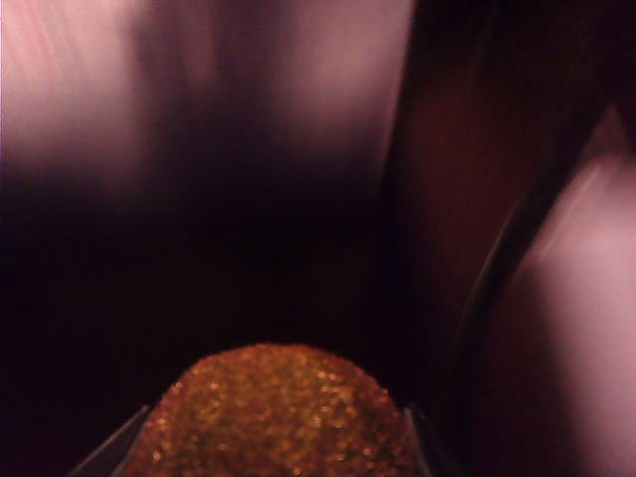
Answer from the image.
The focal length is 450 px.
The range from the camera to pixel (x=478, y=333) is 16.9 centimeters.
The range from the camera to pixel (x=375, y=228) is 18.8 centimeters.
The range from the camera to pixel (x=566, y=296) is 14.6 centimeters.
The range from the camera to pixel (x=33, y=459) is 15.8 centimeters.
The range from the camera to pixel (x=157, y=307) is 17.9 centimeters.
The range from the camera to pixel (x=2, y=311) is 18.1 centimeters.
